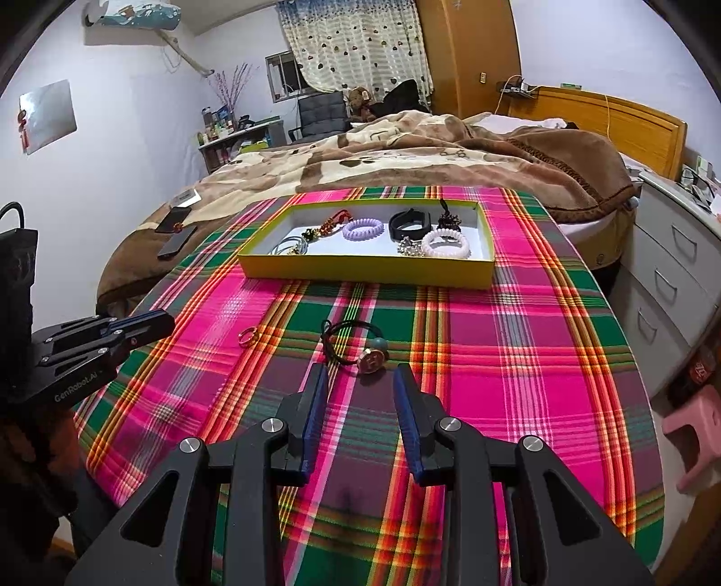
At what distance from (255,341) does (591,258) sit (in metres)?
0.871

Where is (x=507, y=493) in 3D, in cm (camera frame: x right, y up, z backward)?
(4.5, -5.8, -6.0)

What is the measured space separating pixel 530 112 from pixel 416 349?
6.562ft

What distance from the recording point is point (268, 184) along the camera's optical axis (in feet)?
2.763

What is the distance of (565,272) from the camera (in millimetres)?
245

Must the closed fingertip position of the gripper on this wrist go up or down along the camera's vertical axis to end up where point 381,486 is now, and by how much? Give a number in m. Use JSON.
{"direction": "down", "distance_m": 0.069}

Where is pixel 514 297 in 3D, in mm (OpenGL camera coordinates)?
(148, 5, -233)

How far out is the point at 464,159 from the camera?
2.728ft

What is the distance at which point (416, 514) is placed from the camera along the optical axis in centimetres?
11.7

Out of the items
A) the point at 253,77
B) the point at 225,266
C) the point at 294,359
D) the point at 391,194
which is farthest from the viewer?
the point at 253,77

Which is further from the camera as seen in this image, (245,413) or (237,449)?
(245,413)

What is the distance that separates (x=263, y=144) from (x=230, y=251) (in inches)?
87.07

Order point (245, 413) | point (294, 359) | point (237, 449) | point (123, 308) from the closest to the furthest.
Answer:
point (237, 449) < point (245, 413) < point (294, 359) < point (123, 308)

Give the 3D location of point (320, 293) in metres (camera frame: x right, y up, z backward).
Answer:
(-0.038, 0.009, -0.279)

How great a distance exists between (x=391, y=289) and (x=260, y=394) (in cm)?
15.4

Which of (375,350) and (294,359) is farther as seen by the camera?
(294,359)

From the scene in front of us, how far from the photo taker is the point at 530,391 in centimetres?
16.1

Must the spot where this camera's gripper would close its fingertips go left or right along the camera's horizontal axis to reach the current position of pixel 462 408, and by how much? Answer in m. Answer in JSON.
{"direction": "right", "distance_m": 0.067}

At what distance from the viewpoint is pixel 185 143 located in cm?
177.5

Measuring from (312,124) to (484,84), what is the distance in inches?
61.96

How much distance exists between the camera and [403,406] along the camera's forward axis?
0.095 meters

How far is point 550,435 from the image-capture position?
5.22 inches

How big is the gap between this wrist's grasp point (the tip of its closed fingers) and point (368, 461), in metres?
0.062

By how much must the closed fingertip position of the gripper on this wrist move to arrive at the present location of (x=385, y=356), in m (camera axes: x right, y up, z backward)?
(0.019, -0.004, -0.076)

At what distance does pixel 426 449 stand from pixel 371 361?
0.121 meters

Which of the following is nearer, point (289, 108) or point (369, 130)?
point (369, 130)

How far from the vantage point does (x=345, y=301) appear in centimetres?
26.4
